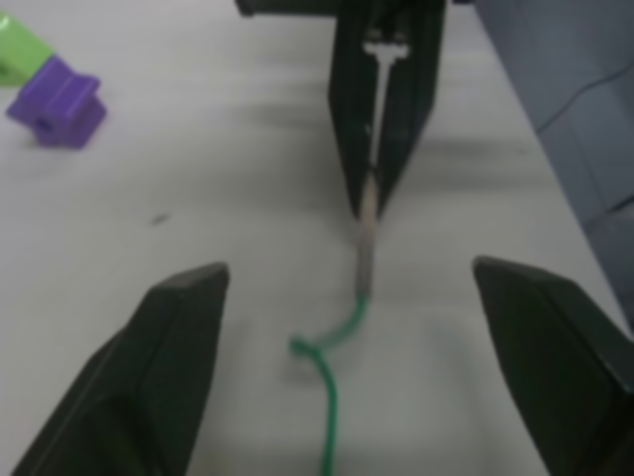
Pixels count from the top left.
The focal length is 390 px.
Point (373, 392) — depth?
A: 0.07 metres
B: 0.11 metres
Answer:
B
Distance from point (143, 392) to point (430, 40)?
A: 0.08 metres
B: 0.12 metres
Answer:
B
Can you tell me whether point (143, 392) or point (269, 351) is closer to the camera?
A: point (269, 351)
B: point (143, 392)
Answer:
B
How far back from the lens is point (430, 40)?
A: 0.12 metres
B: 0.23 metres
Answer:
A
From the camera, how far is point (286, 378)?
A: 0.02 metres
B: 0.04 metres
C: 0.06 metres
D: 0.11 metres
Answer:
D
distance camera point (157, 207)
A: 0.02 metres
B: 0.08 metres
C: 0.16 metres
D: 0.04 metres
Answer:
C
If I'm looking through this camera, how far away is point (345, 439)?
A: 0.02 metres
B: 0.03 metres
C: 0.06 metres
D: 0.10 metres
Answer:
D
